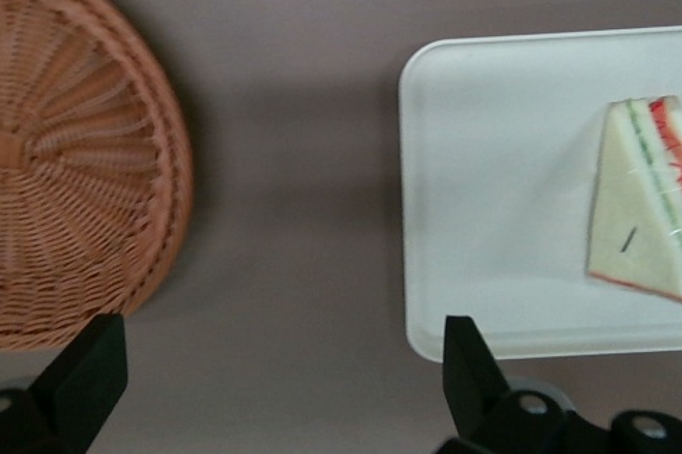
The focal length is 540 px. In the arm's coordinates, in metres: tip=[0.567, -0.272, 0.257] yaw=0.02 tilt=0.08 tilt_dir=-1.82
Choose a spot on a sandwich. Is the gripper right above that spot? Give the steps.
Sandwich: pixel (660, 204)
Spot straight below the gripper: (318, 136)
Error right in the picture ≈ 0.258 m
Error up in the picture ≈ -0.052 m
Picture right, in the arm's axes = (cos(yaw), sin(yaw)) = (cos(0.02), sin(0.02)) = (1.000, 0.020)
Picture up, in the arm's axes = (-sin(yaw), cos(yaw)) = (-0.020, 1.000)
Move = error right × picture right + error up × picture up = 0.258 × (1.000, 0.020) + (-0.052) × (-0.020, 1.000) = (0.259, -0.047) m
Target = tip + move = (0.567, -0.272) + (0.259, -0.047) = (0.826, -0.319) m
Length of the move = √(0.259² + (-0.047)²) = 0.263 m
Lined up (within 0.02 m)? 0.263 ≥ 0.02, so no
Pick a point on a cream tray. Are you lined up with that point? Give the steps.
Cream tray: pixel (494, 169)
Spot straight below the gripper: (318, 136)
Error right in the picture ≈ 0.134 m
Error up in the picture ≈ -0.027 m
Picture right, in the arm's axes = (cos(yaw), sin(yaw)) = (cos(0.02), sin(0.02)) = (1.000, 0.020)
Picture up, in the arm's axes = (-sin(yaw), cos(yaw)) = (-0.020, 1.000)
Move = error right × picture right + error up × picture up = 0.134 × (1.000, 0.020) + (-0.027) × (-0.020, 1.000) = (0.135, -0.024) m
Target = tip + move = (0.567, -0.272) + (0.135, -0.024) = (0.702, -0.296) m
Length of the move = √(0.135² + (-0.024)²) = 0.137 m
Lined up (within 0.02 m)? 0.137 ≥ 0.02, so no
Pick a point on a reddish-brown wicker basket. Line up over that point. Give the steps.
Reddish-brown wicker basket: pixel (6, 143)
Spot straight below the gripper: (318, 136)
Error right in the picture ≈ -0.231 m
Error up in the picture ≈ 0.002 m
Picture right, in the arm's axes = (cos(yaw), sin(yaw)) = (cos(0.02), sin(0.02)) = (1.000, 0.020)
Picture up, in the arm's axes = (-sin(yaw), cos(yaw)) = (-0.020, 1.000)
Move = error right × picture right + error up × picture up = -0.231 × (1.000, 0.020) + 0.002 × (-0.020, 1.000) = (-0.231, -0.003) m
Target = tip + move = (0.567, -0.272) + (-0.231, -0.003) = (0.336, -0.275) m
Length of the move = √((-0.231)² + (-0.003)²) = 0.231 m
Lined up before moving (within 0.02 m)? 0.231 ≥ 0.02, so no
